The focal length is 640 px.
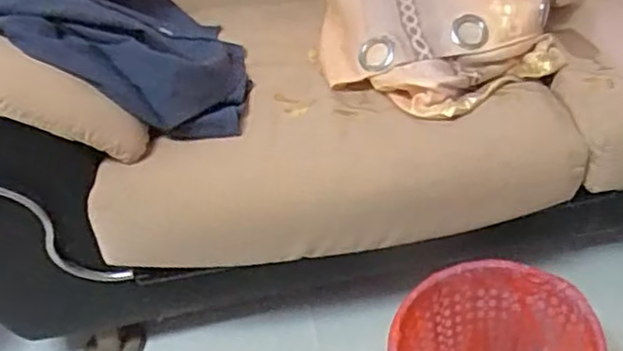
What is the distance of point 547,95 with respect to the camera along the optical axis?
3.457 ft

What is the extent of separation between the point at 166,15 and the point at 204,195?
0.38 m

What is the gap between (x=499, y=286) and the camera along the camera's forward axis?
94.4 cm

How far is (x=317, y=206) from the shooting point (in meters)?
0.98

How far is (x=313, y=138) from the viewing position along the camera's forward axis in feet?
3.31

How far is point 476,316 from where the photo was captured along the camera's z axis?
0.99 m

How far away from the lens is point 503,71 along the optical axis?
42.05 inches

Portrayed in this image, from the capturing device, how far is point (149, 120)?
985mm

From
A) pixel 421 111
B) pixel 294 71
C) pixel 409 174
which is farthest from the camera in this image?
pixel 294 71

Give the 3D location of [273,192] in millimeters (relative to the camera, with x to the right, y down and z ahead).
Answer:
(-51, 26, 990)

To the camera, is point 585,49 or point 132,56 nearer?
point 132,56

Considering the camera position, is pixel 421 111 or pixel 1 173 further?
pixel 421 111

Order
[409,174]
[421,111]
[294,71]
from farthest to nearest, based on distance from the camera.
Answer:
[294,71] → [421,111] → [409,174]

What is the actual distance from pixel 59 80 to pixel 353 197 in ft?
1.40

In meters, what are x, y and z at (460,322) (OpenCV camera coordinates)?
(0.238, 0.234, 0.995)

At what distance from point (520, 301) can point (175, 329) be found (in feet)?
2.09

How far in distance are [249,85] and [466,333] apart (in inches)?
22.00

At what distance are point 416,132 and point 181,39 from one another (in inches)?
16.37

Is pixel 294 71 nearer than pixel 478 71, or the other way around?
pixel 478 71

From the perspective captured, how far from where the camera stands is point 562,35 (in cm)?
116.3

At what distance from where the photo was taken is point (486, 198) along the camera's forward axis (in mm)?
951

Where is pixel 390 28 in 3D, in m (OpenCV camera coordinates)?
(0.138, -0.249, 1.093)

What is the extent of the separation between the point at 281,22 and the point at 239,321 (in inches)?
22.70
